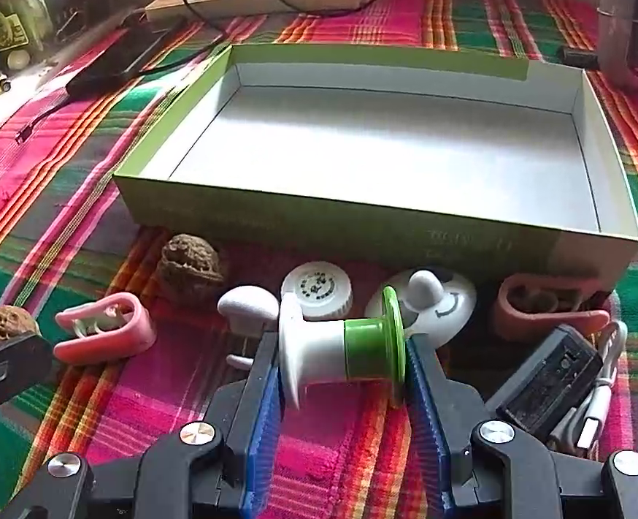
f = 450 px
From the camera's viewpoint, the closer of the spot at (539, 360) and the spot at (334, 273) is the spot at (539, 360).
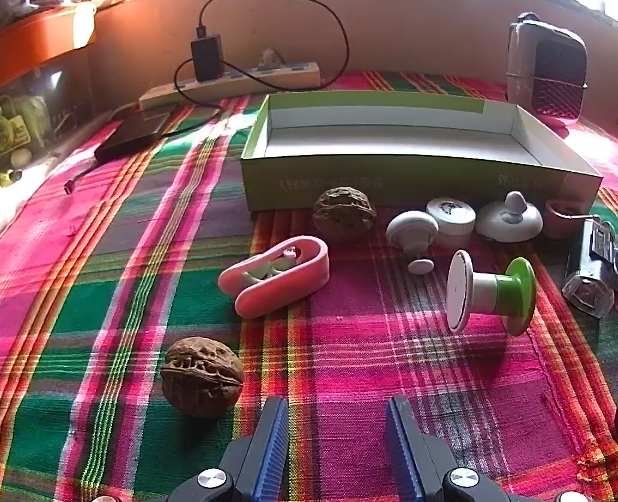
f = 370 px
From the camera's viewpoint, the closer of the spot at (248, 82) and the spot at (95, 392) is the spot at (95, 392).
